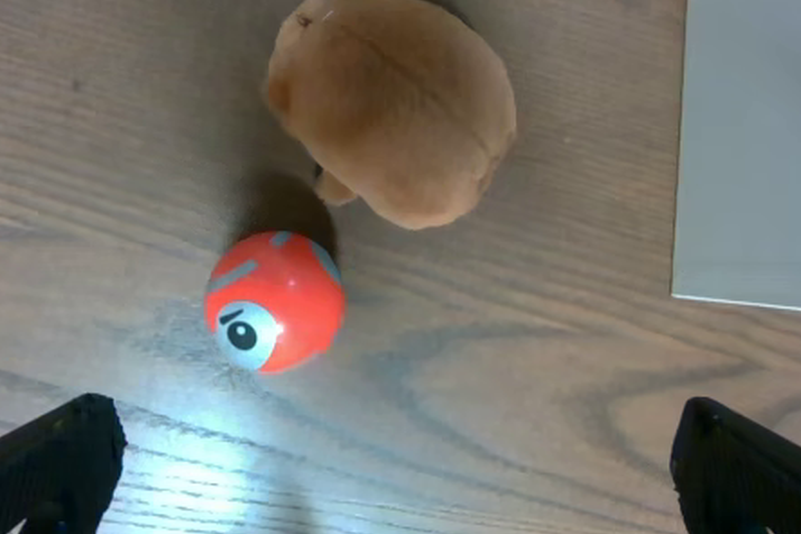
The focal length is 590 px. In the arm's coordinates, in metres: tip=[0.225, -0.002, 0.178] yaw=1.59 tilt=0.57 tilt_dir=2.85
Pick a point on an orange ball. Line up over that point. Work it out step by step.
Orange ball: at (273, 298)
Spot straight below the gripper: (319, 334)
Offset right in the image ≈ -0.018 m
Offset up in the image ≈ 0.014 m
Image right, in the arm's axes = (cos(yaw), sin(yaw)) = (cos(1.59), sin(1.59)) = (-0.019, 1.000)
Image up, in the arm's axes = (-sin(yaw), cos(yaw)) = (-1.000, -0.019)
Move = offset right × image right + offset up × image up = -0.018 × (-0.019, 1.000) + 0.014 × (-1.000, -0.019) = (-0.014, -0.018) m
New position = tip + move = (0.225, -0.002) + (-0.014, -0.018) = (0.211, -0.020) m
Distance to move = √((-0.014)² + (-0.018)²) = 0.023 m
Lined up to begin with (within 0.02 m)? 0.023 ≥ 0.02, so no
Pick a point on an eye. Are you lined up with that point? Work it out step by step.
Eye: at (249, 329)
Spot straight below the gripper: (319, 334)
Offset right in the image ≈ -0.026 m
Offset up in the image ≈ 0.002 m
Image right, in the arm's axes = (cos(yaw), sin(yaw)) = (cos(1.59), sin(1.59)) = (-0.019, 1.000)
Image up, in the arm's axes = (-sin(yaw), cos(yaw)) = (-1.000, -0.019)
Move = offset right × image right + offset up × image up = -0.026 × (-0.019, 1.000) + 0.002 × (-1.000, -0.019) = (-0.002, -0.026) m
New position = tip + move = (0.225, -0.002) + (-0.002, -0.026) = (0.223, -0.028) m
Distance to move = √((-0.002)² + (-0.026)²) = 0.026 m
Lined up (within 0.02 m)? 0.026 ≥ 0.02, so no
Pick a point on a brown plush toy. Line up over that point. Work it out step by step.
Brown plush toy: at (390, 91)
Spot straight below the gripper: (319, 334)
Offset right in the image ≈ 0.023 m
Offset up in the image ≈ 0.091 m
Image right, in the arm's axes = (cos(yaw), sin(yaw)) = (cos(1.59), sin(1.59)) = (-0.019, 1.000)
Image up, in the arm's axes = (-sin(yaw), cos(yaw)) = (-1.000, -0.019)
Move = offset right × image right + offset up × image up = 0.023 × (-0.019, 1.000) + 0.091 × (-1.000, -0.019) = (-0.091, 0.021) m
New position = tip + move = (0.225, -0.002) + (-0.091, 0.021) = (0.134, 0.019) m
Distance to move = √((-0.091)² + 0.021²) = 0.093 m
Lined up to begin with (within 0.02 m)? 0.093 ≥ 0.02, so no
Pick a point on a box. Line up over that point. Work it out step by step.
Box: at (774, 249)
Spot straight below the gripper: (319, 334)
Offset right in the image ≈ 0.191 m
Offset up in the image ≈ 0.034 m
Image right, in the arm's axes = (cos(yaw), sin(yaw)) = (cos(1.59), sin(1.59)) = (-0.019, 1.000)
Image up, in the arm's axes = (-sin(yaw), cos(yaw)) = (-1.000, -0.019)
Move = offset right × image right + offset up × image up = 0.191 × (-0.019, 1.000) + 0.034 × (-1.000, -0.019) = (-0.038, 0.190) m
New position = tip + move = (0.225, -0.002) + (-0.038, 0.190) = (0.187, 0.188) m
Distance to move = √((-0.038)² + 0.190²) = 0.194 m
Lined up to begin with (within 0.02 m)? 0.194 ≥ 0.02, so no
